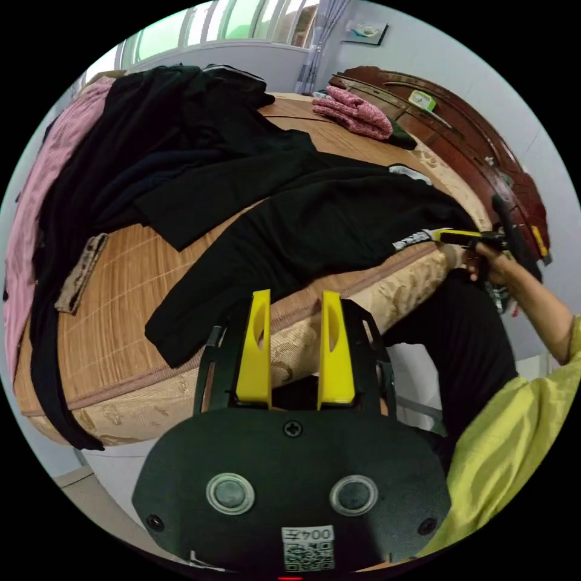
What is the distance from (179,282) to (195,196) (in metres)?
0.205

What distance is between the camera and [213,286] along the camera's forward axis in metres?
0.252

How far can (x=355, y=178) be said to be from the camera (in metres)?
0.399

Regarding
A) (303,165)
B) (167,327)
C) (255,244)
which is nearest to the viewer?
(167,327)

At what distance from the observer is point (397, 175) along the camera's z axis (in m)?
0.483

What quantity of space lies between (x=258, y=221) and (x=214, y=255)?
111 millimetres

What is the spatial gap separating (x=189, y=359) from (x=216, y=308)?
0.085 m

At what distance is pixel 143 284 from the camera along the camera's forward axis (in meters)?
0.234

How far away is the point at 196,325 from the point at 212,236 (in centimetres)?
17.3

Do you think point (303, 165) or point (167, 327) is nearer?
point (167, 327)

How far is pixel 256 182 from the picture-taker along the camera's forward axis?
352mm

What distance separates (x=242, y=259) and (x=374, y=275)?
0.864 ft

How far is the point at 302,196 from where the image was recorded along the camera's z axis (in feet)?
1.145

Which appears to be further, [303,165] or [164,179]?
[303,165]

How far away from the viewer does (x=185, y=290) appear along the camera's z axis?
0.238 meters

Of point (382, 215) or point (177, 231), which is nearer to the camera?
point (177, 231)

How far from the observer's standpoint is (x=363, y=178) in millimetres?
397

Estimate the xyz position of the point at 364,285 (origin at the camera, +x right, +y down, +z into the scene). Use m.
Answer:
(0.139, -0.023, 0.320)

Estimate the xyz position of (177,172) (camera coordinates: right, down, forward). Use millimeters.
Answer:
(-281, -303, 289)

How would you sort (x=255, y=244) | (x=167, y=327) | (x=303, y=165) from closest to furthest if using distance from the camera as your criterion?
(x=167, y=327), (x=255, y=244), (x=303, y=165)

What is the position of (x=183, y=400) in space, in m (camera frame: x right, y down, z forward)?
(-0.168, 0.156, 0.202)

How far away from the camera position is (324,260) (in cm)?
30.4

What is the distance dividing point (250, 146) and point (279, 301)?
50.4 cm
